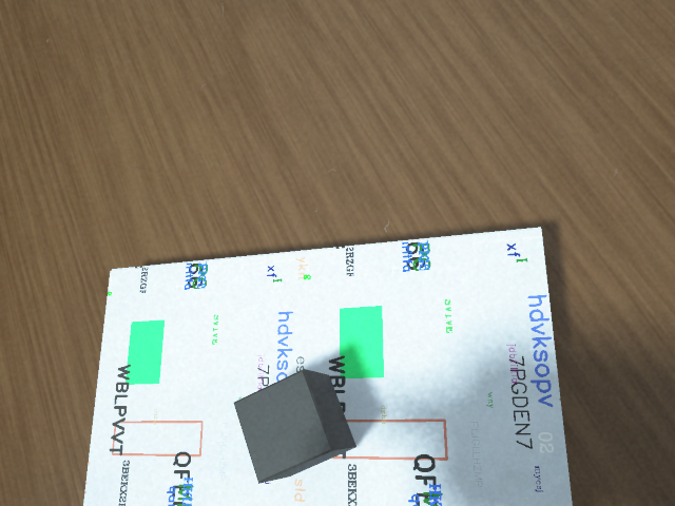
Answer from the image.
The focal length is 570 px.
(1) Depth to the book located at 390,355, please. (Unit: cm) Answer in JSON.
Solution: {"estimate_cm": 20}
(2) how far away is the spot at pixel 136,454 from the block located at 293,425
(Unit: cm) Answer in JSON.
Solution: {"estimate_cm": 8}
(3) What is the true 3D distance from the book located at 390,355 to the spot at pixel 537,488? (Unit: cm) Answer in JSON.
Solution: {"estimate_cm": 6}
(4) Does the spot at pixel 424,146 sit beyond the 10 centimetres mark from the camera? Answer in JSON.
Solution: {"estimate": true}
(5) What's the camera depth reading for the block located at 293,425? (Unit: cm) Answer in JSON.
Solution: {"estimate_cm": 18}
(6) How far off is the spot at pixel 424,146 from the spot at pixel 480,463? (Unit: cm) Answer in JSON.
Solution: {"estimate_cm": 12}
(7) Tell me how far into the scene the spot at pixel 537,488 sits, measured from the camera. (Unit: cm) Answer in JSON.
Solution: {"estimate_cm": 18}
